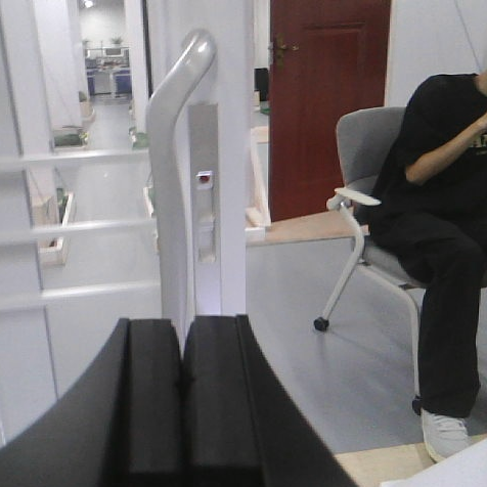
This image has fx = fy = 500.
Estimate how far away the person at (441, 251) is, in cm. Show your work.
True span ≈ 107.4 cm
Opposite edges: (441, 75), (441, 453)
Span in the image = 453 - 75 = 378 px
Depth = focal length · true span / span in the image = 500 · 107.4 / 378 = 142.1 cm
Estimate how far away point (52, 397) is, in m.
0.554
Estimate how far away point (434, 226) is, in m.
1.412
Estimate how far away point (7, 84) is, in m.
0.447
